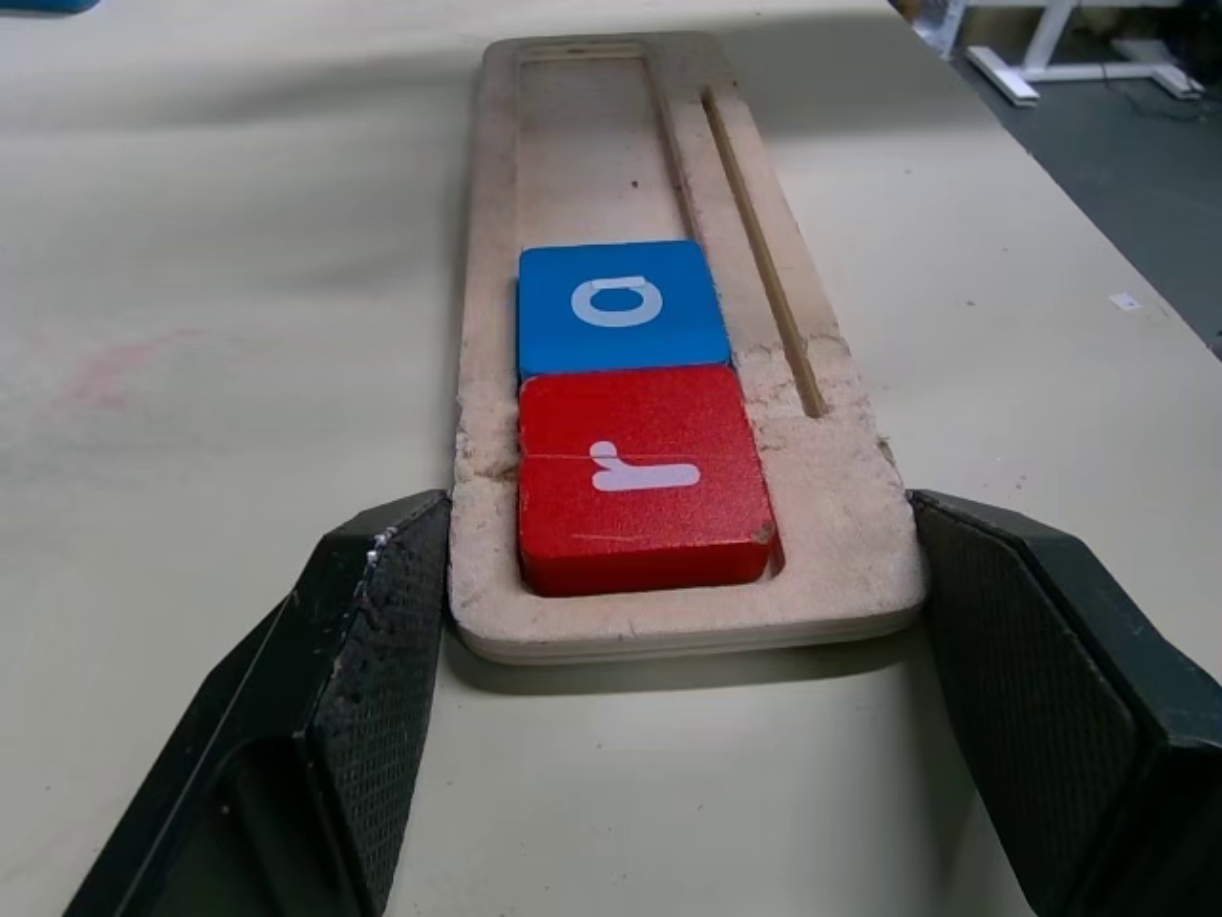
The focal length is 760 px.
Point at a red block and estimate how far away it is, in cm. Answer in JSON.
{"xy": [642, 495], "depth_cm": 9.4}
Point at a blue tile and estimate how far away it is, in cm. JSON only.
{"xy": [634, 304], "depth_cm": 11.8}
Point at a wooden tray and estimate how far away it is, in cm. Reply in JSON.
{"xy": [613, 138], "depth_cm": 16.2}
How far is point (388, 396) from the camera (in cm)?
11.7
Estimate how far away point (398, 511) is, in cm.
9.0
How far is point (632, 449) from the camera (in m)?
0.098
